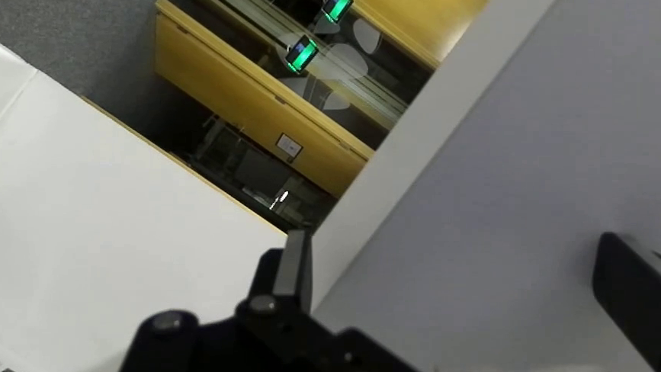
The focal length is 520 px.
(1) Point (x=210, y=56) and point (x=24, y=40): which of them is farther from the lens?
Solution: Point (x=210, y=56).
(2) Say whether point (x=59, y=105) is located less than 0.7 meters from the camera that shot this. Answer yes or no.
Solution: No.
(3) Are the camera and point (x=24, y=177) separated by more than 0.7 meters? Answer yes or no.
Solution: Yes.
